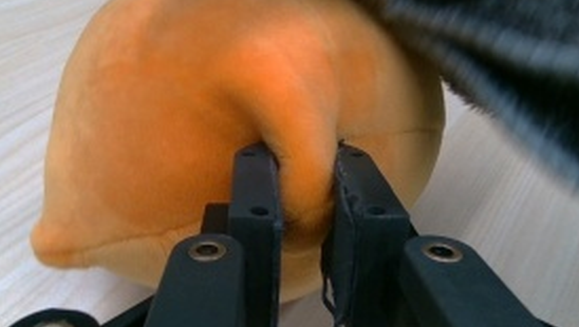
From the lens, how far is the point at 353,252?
79 millimetres

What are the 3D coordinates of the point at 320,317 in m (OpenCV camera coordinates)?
(0.012, 0.062, 0.185)

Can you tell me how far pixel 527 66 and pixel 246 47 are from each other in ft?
0.212

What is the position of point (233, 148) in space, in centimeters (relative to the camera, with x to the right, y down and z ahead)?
(-1.2, -0.3, 10.1)

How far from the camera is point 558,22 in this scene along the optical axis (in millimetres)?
105

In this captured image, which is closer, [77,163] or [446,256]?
[446,256]

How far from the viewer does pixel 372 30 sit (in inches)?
4.90

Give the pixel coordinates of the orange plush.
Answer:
(235,104)

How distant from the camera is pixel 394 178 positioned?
0.139m

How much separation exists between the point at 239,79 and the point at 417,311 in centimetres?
5.4

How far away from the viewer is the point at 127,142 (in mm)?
121

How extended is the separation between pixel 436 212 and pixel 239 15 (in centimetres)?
15.9

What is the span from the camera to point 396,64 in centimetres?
13.0

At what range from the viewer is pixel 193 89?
10.2 centimetres

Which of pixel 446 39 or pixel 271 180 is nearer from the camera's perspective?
pixel 271 180

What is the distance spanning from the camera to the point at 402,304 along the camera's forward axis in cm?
7.7

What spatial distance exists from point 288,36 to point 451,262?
6.6cm

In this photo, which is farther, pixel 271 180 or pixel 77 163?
pixel 77 163
